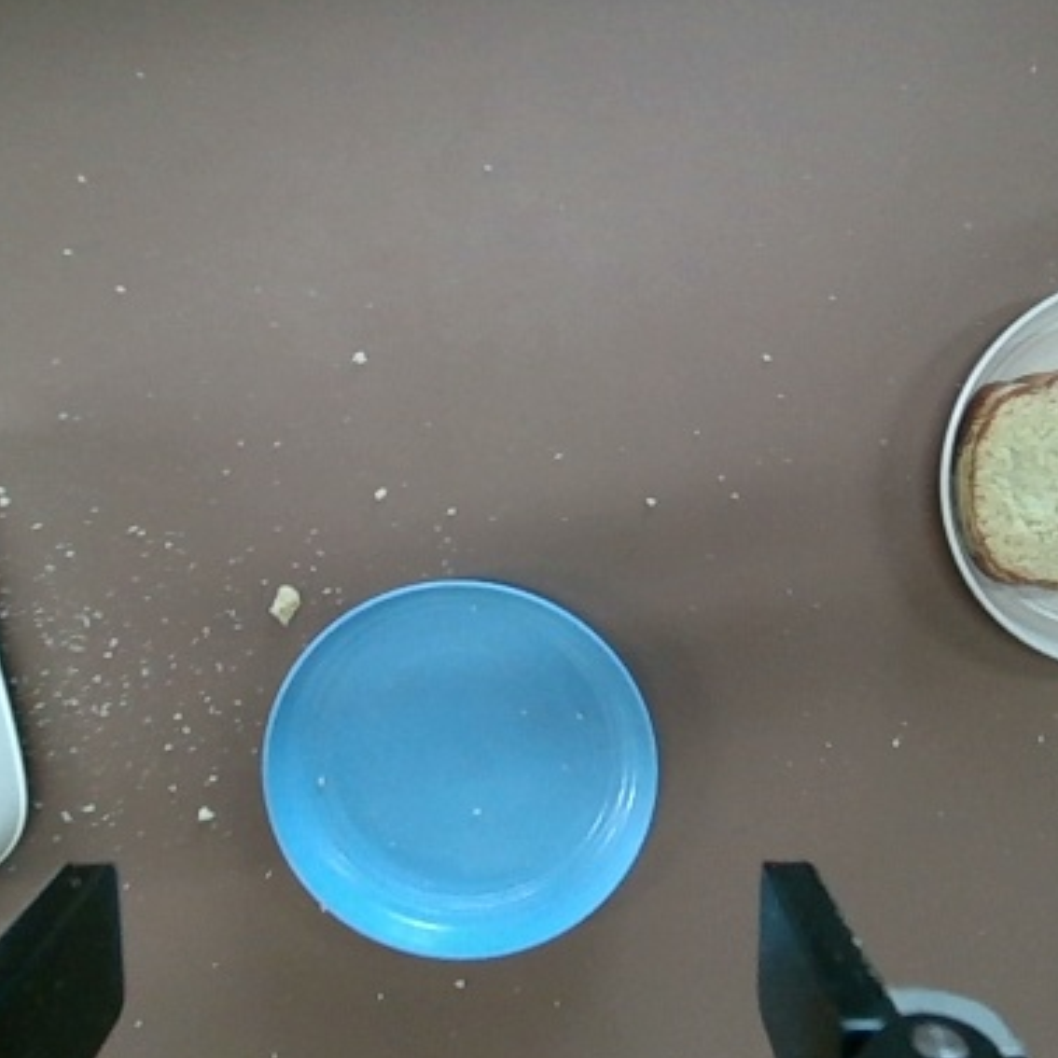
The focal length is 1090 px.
[request] Any idea how wide the blue plate at (463, 759) is? Tell me briefly.
[reply] That'd be about 7.7 inches.
[request] What is the depth value of the blue plate at (463, 759)? Tell me briefly.
[reply] The depth is 22.0 inches.
